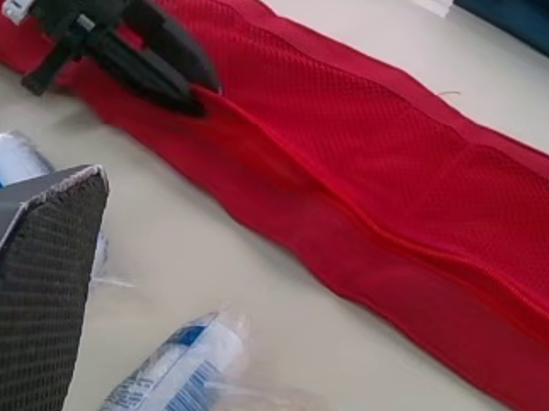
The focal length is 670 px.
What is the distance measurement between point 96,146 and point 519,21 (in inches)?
14.55

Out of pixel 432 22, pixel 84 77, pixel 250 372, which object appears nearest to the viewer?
pixel 250 372

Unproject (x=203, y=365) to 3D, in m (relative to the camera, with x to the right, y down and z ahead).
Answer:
(-0.024, 0.054, 0.230)

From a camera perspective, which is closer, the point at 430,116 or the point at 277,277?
the point at 277,277

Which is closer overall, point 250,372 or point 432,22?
point 250,372

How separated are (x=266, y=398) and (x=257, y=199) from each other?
102 mm

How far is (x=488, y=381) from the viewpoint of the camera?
262 millimetres

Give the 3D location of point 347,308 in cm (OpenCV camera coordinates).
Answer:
(3.1, 4.3, 28.7)

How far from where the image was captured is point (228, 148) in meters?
0.344

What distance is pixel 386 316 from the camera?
280mm

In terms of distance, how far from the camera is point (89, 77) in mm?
369

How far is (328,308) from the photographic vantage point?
28.5 cm

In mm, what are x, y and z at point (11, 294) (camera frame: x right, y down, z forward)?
(-27, 9, 69)

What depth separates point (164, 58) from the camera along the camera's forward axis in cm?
36.1

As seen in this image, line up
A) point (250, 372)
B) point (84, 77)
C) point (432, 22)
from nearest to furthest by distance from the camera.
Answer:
point (250, 372) < point (84, 77) < point (432, 22)

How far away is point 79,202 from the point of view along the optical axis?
0.303 feet

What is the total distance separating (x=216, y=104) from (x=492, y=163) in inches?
6.26

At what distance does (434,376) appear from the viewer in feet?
0.878

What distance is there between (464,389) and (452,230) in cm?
8.8

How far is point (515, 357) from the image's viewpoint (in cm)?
27.0

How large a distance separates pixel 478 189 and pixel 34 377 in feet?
1.031

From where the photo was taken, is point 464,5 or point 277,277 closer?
point 277,277

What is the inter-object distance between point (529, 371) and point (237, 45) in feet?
0.822
